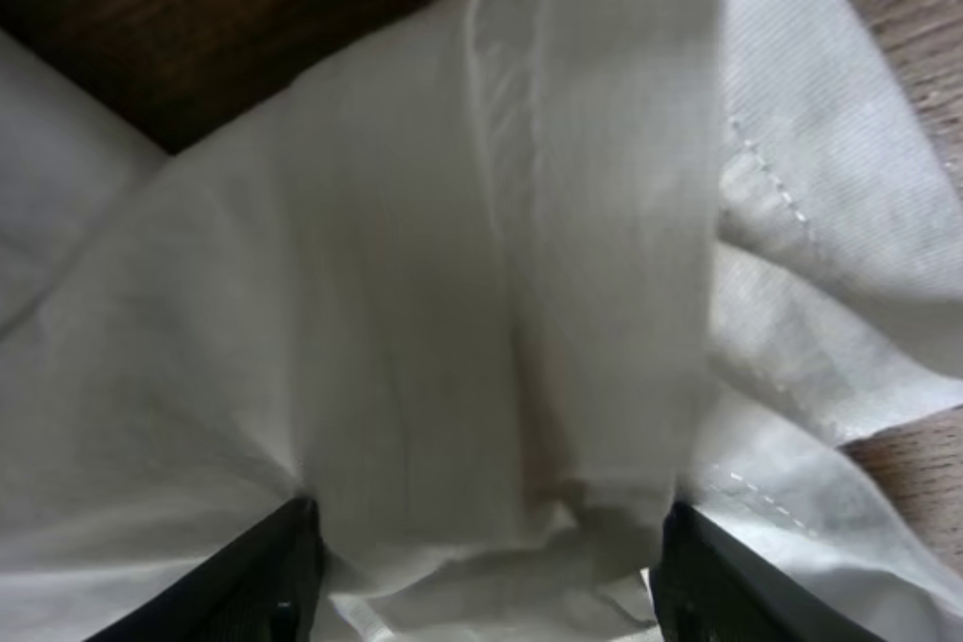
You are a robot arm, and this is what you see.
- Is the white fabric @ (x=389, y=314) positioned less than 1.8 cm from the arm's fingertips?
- No
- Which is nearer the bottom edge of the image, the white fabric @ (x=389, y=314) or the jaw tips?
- The jaw tips
